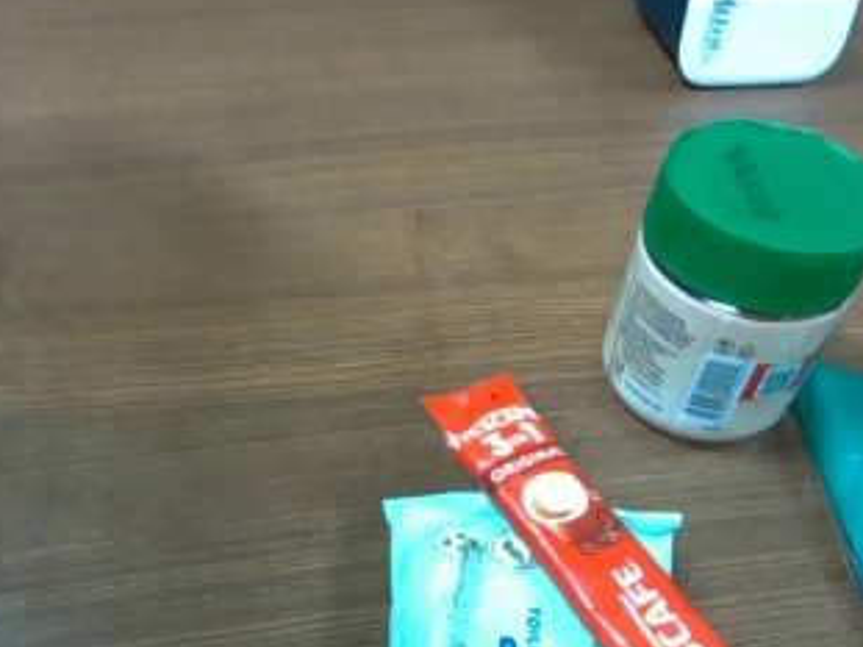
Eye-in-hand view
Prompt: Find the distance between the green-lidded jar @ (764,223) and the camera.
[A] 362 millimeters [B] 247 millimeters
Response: [B] 247 millimeters

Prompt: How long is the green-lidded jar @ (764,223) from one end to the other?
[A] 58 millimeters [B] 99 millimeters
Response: [B] 99 millimeters

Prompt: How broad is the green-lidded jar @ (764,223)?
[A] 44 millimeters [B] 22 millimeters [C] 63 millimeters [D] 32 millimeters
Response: [C] 63 millimeters

